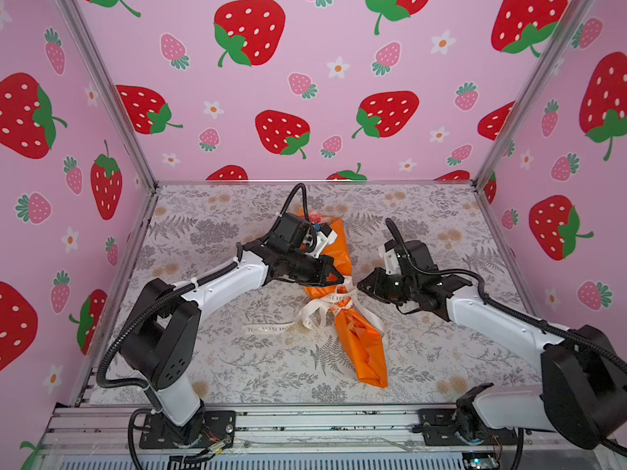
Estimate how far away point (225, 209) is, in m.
1.163
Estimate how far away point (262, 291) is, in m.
0.969
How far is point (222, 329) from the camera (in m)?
0.903
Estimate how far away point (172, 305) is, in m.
0.506
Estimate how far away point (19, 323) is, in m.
0.684
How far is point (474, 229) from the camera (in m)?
1.112
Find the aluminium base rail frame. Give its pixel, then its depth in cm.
(82, 441), 74.3 cm
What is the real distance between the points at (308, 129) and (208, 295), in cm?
74.5
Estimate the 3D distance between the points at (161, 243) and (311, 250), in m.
0.550
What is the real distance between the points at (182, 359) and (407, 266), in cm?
45.7
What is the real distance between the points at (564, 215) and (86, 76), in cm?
129.1
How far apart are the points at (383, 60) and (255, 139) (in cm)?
45.4
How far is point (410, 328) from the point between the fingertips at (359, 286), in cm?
18.3
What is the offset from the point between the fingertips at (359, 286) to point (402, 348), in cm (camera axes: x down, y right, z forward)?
15.6, 10.7, -0.9
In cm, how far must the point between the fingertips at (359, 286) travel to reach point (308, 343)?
19.5
